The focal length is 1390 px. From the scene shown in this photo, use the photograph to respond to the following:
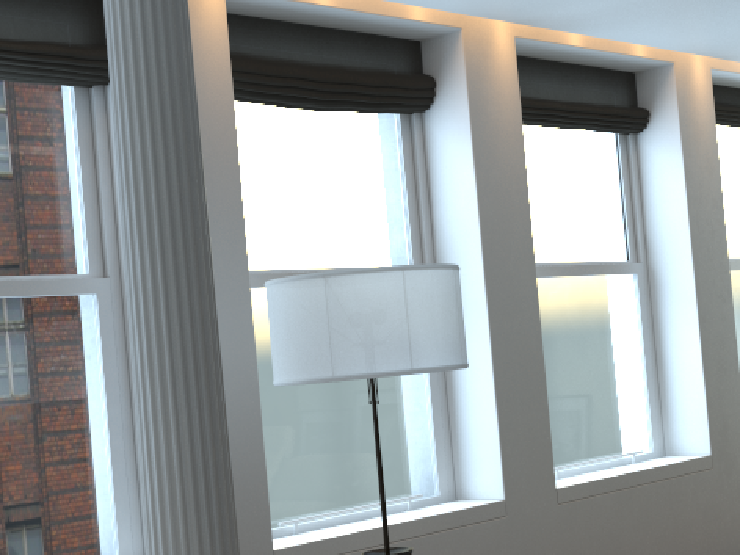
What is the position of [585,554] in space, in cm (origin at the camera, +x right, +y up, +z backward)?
(112, -143, -711)

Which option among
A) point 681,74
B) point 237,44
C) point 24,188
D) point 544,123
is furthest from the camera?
point 681,74

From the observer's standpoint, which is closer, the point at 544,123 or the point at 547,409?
the point at 547,409

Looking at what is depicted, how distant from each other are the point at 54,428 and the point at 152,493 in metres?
2.99

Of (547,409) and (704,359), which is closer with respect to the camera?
(547,409)

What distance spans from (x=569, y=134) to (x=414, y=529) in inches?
108

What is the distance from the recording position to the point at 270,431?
6.22 m

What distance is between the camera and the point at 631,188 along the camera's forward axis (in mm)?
8312

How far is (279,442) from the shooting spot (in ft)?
20.5

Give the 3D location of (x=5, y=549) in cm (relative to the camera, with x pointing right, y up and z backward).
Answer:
(-135, -102, -531)

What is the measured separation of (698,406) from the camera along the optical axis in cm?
805

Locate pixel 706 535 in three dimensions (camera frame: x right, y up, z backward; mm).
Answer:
(1941, -1491, -7870)

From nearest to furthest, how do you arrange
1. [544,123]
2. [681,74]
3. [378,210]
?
[378,210]
[544,123]
[681,74]

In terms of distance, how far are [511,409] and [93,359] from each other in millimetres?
2172

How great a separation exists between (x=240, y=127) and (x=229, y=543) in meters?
3.88

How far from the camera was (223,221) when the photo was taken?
5.74 metres

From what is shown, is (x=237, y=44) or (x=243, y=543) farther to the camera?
(x=237, y=44)

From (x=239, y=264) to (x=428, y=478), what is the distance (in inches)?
67.8

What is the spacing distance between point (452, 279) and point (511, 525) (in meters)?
2.28

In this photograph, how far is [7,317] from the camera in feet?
17.8

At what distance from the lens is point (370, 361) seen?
464 centimetres

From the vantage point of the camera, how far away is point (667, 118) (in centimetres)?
817

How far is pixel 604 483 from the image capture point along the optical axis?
23.9 feet
